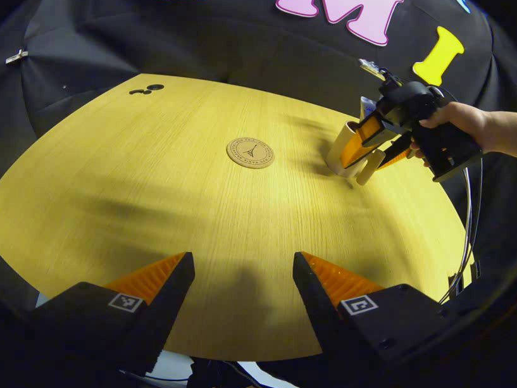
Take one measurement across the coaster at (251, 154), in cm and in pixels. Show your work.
Real size: about 9.2 cm
Edges: (227, 152), (273, 152)
Size in the image = 273 - 227 = 46 px
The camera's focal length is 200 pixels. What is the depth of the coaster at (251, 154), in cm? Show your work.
Distance from the camera = focal length * real size / size in the image = 200 * 9.2 / 46 = 40.0 cm
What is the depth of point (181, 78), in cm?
63.4
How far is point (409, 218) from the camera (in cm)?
30.1
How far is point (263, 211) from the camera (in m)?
0.286
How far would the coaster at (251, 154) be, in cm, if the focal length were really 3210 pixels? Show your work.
Distance from the camera = focal length * real size / size in the image = 3210 * 9.2 / 46 = 642.0 cm
